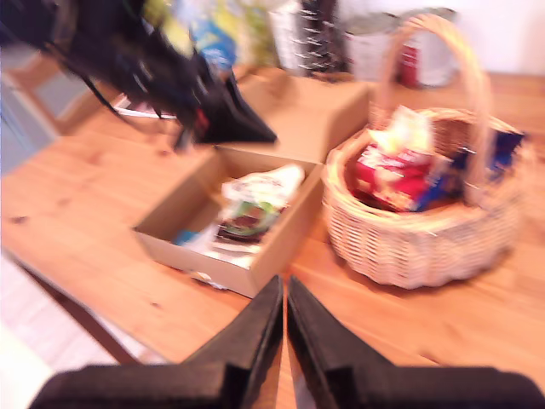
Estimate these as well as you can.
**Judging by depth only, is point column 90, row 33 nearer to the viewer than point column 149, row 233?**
Yes

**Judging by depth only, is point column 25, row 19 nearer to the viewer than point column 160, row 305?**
Yes

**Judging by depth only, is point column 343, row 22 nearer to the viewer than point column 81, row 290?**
No

